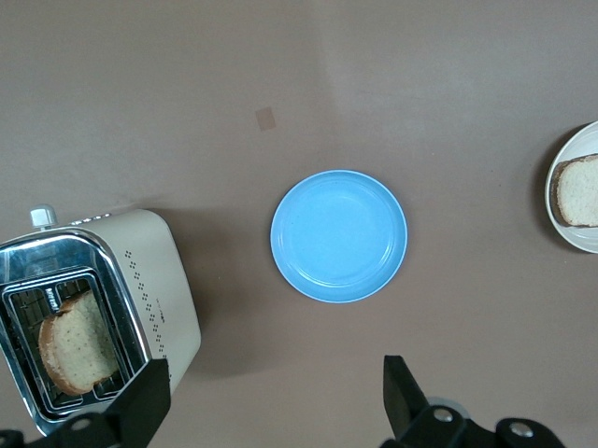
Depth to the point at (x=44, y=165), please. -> 536 mm
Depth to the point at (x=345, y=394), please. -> 600 mm
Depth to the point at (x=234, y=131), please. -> 525 mm
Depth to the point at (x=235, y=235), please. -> 553 mm
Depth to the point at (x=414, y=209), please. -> 543 mm
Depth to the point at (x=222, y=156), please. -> 531 mm
